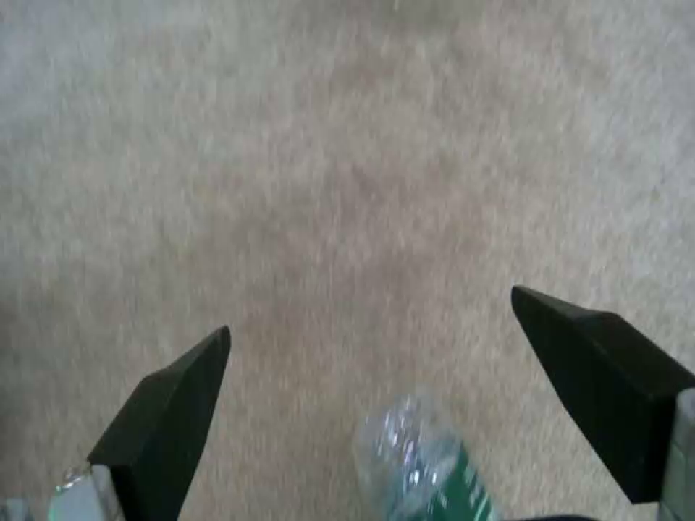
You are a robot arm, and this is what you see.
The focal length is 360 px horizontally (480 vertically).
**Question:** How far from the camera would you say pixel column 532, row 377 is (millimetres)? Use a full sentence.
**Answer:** Pixel column 532, row 377 sits 257 millimeters from the camera.

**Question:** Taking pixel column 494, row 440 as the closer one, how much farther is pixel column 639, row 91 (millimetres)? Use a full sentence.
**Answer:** Pixel column 639, row 91 is more remote from the camera than pixel column 494, row 440 by 120 millimeters.

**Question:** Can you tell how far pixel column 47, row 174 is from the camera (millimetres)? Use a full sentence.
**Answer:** The range from the camera to pixel column 47, row 174 is 246 millimeters.

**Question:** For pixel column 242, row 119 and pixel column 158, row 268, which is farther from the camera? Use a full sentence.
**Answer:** Of pixel column 242, row 119 and pixel column 158, row 268, the one farther from the camera is pixel column 242, row 119.

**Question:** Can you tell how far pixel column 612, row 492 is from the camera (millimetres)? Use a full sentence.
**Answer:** Seen from the camera, pixel column 612, row 492 lies at a depth of 242 millimeters.

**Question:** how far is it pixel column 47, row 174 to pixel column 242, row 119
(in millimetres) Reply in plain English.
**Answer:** Straight-line distance, pixel column 47, row 174 to pixel column 242, row 119: 137 millimeters.

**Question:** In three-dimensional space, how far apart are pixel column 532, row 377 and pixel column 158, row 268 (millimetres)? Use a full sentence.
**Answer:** The distance from pixel column 532, row 377 to pixel column 158, row 268 is 270 millimeters.

